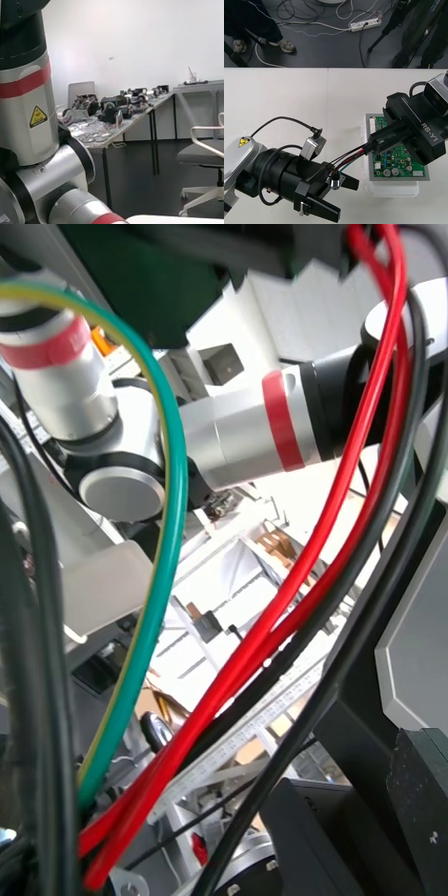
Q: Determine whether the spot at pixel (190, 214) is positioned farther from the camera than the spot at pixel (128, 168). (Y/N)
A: N
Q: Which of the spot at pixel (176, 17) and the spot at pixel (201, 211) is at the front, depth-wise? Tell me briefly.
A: the spot at pixel (201, 211)
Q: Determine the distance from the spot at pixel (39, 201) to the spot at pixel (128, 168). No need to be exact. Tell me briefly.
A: Straight line: 3.7m.
